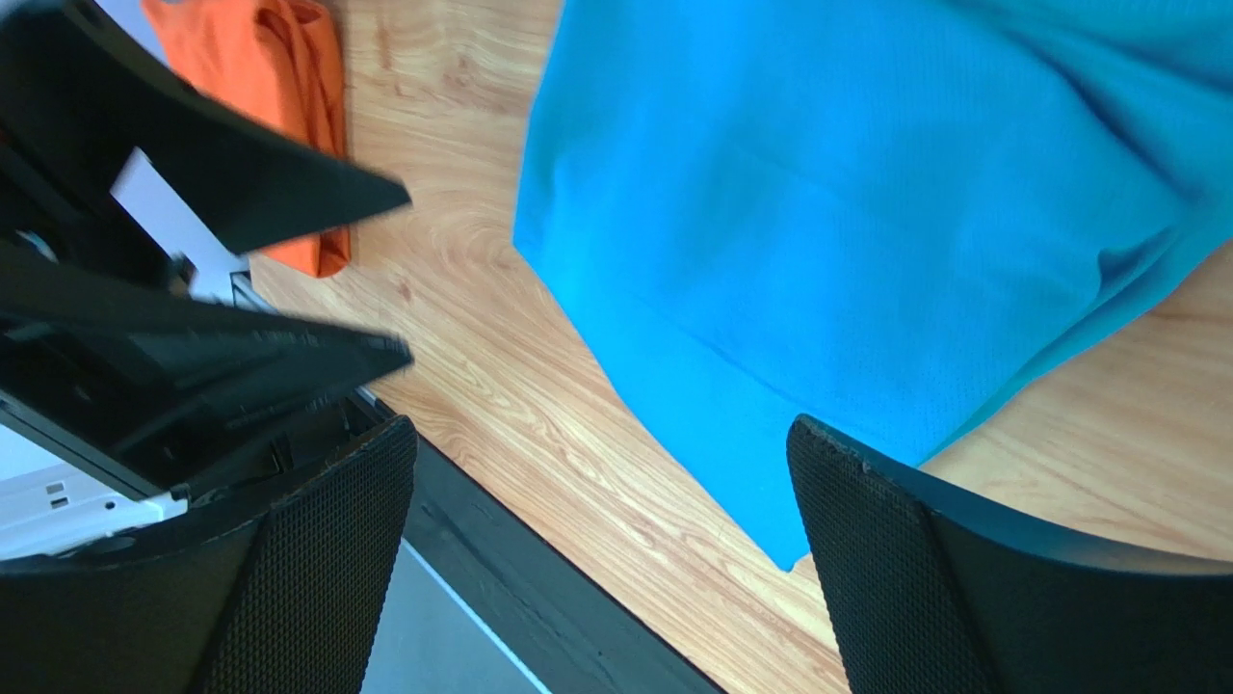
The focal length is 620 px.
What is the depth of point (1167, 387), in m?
0.17
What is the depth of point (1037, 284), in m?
0.18
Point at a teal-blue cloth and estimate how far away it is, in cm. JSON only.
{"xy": [867, 196], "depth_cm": 21.1}
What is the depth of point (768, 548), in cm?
27.7
